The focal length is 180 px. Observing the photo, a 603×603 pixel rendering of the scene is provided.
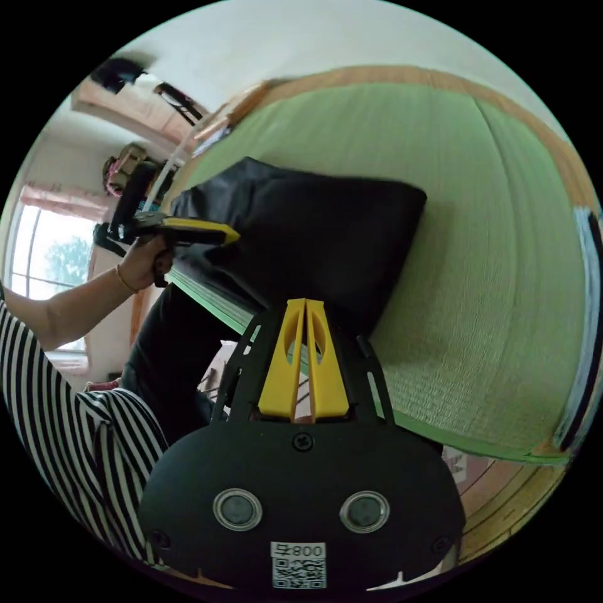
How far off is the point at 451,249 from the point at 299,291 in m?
0.171

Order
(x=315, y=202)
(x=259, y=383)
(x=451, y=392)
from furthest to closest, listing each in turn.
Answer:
(x=315, y=202) > (x=451, y=392) > (x=259, y=383)

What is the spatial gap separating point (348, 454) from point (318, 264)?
0.172m

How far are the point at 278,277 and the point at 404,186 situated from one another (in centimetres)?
17.9

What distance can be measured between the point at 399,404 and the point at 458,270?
145 millimetres

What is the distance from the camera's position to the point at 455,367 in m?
0.123

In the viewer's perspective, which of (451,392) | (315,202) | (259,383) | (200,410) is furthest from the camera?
(200,410)

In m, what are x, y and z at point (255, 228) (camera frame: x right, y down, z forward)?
(-0.072, -0.120, 0.243)

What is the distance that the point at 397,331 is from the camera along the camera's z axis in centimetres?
15.5

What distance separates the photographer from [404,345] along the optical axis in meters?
0.150

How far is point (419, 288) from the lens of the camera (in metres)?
0.150

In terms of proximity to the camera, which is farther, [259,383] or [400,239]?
[400,239]

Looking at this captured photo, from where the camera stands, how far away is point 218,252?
0.260 metres

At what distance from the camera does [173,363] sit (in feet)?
0.943

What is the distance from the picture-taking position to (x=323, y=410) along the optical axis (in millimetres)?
60

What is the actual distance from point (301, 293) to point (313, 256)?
4.3cm

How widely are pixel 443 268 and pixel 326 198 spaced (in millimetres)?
151

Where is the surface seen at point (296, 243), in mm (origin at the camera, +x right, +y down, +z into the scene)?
(-8, -78, 203)

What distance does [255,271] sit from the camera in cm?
22.4

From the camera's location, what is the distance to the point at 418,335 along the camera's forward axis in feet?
0.477

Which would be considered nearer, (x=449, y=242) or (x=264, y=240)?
(x=449, y=242)

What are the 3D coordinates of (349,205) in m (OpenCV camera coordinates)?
(0.051, -0.114, 0.171)
